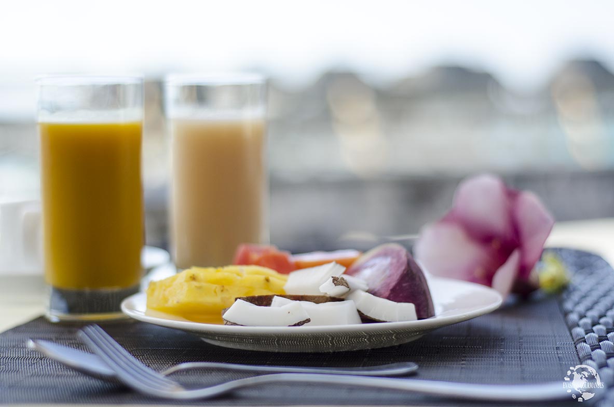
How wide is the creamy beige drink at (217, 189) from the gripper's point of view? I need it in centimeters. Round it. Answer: 6 centimeters
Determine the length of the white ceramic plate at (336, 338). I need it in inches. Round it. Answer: 7 inches
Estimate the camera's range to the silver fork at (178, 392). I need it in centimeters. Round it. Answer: 44 centimeters
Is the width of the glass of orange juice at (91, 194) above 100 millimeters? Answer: no
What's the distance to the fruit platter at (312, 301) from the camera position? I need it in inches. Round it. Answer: 20 inches
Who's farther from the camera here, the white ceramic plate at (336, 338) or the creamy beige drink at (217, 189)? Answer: the creamy beige drink
